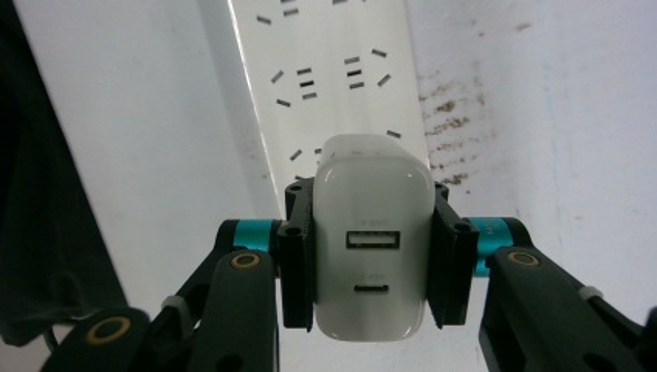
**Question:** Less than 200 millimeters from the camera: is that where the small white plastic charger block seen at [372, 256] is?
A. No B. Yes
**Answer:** B.

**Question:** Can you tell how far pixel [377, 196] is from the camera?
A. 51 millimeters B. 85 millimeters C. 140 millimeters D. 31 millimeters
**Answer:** B.

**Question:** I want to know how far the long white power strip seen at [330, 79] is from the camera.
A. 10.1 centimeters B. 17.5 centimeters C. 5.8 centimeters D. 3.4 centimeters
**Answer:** B.

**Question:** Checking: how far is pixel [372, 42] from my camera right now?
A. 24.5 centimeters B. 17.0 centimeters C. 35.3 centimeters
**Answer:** B.

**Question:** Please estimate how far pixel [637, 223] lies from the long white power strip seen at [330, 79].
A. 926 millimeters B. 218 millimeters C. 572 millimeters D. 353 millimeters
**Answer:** B.

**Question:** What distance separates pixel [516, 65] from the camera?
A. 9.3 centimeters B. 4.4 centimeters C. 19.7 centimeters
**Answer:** C.

